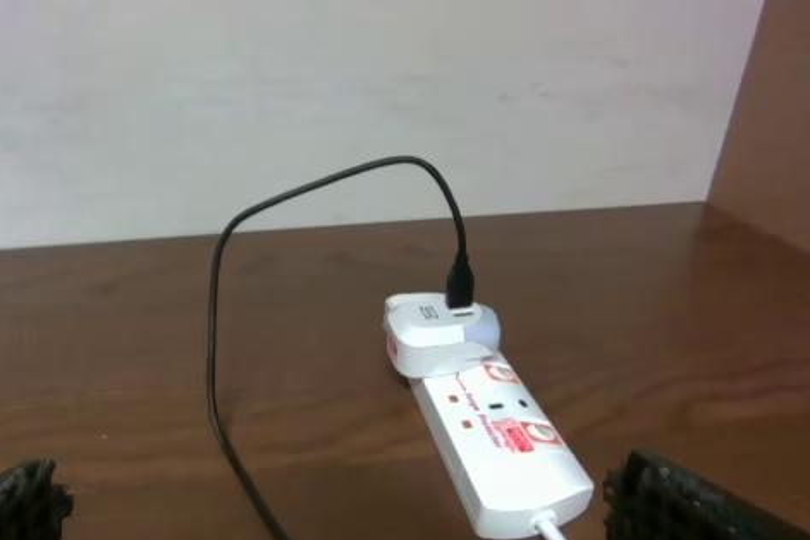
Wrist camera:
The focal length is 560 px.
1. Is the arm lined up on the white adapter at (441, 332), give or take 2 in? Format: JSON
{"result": false}
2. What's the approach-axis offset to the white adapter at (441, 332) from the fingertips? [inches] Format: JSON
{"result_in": 9.2}
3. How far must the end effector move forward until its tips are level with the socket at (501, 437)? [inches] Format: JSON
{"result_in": 6.8}
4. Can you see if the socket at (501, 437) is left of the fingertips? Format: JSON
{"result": false}
